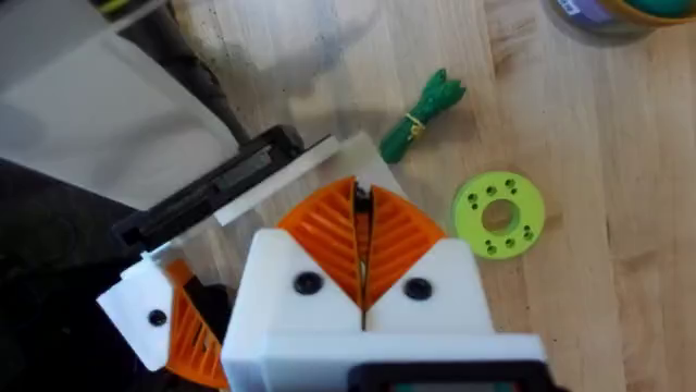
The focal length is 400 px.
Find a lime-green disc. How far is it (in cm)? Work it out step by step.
Location: (501, 244)
Edges: (454, 215), (544, 215)
Size in the image = 544 - 454 = 90 px
Real size ≈ 8.8 cm
Depth = focal length * real size / size in the image = 400 * 8.8 / 90 = 39.1 cm
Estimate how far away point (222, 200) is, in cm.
19.7
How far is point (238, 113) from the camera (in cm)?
39.7
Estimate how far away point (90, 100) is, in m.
0.132
